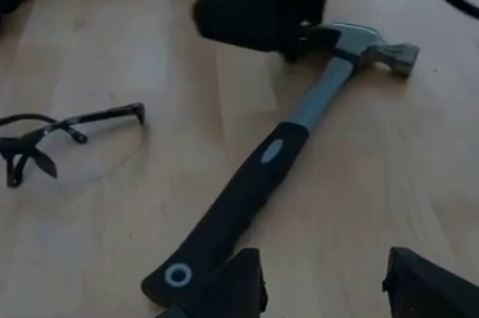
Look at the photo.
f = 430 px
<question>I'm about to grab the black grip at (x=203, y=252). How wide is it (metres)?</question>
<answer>Maybe 0.025 m.</answer>
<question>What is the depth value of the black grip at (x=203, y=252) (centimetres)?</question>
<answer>Approximately 23.9 cm.</answer>
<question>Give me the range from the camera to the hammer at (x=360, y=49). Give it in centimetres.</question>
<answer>The hammer at (x=360, y=49) sits about 35.1 cm away.</answer>
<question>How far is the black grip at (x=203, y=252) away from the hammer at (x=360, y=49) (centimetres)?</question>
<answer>Looks like 21.6 cm.</answer>
